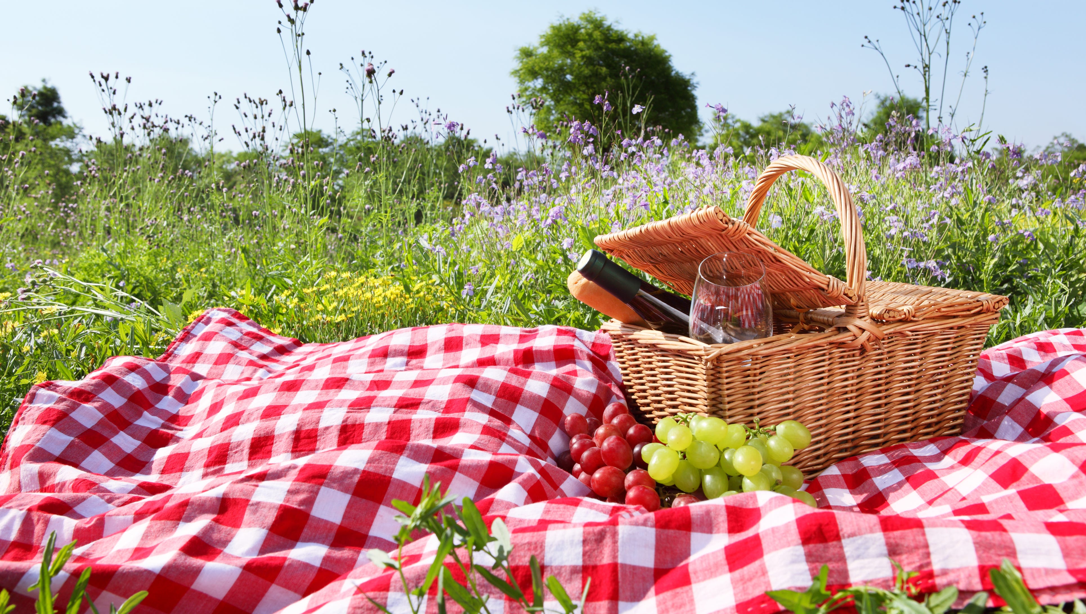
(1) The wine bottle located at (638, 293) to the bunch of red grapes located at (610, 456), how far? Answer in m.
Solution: 0.192 metres
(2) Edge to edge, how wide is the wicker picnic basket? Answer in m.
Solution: 0.365 metres
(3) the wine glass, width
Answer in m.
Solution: 0.081 metres
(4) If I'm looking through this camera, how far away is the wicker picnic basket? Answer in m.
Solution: 0.693 metres
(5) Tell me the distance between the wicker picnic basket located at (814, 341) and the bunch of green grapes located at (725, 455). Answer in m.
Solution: 0.127 metres
